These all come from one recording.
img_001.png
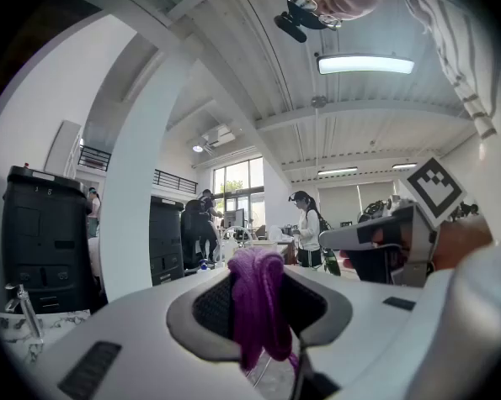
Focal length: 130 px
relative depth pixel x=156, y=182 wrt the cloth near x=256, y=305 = 5.02 m
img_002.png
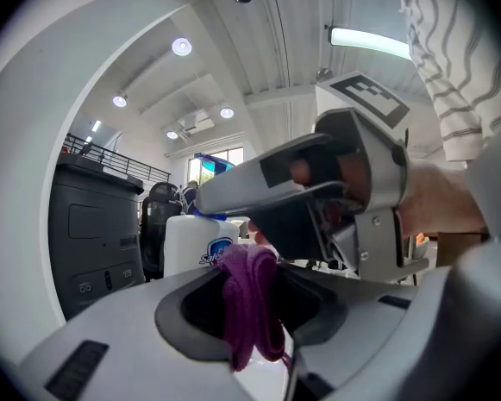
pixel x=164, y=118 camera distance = 4.57 m
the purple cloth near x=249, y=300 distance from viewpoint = 0.06 m
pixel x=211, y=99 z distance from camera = 4.09 m
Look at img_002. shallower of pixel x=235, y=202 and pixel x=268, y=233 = pixel x=235, y=202
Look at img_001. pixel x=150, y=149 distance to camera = 0.50 m
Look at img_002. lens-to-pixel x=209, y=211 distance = 0.11 m
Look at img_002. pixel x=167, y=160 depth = 5.81 m
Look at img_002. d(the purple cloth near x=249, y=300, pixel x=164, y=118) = 6.97 m
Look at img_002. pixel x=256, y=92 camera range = 1.59 m
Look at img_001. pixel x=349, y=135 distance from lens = 2.19 m
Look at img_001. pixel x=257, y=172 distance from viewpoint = 5.97 m
